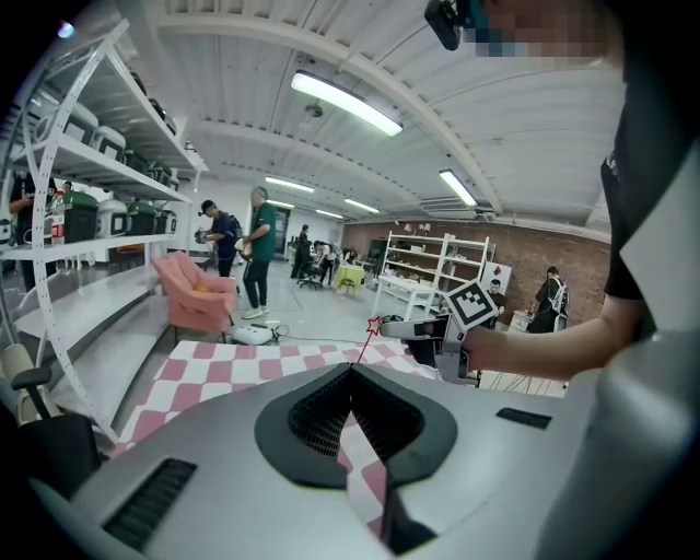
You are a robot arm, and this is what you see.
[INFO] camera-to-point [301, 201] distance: 5.3 m.
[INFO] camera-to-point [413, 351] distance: 0.3 m.
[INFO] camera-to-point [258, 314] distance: 2.1 m.
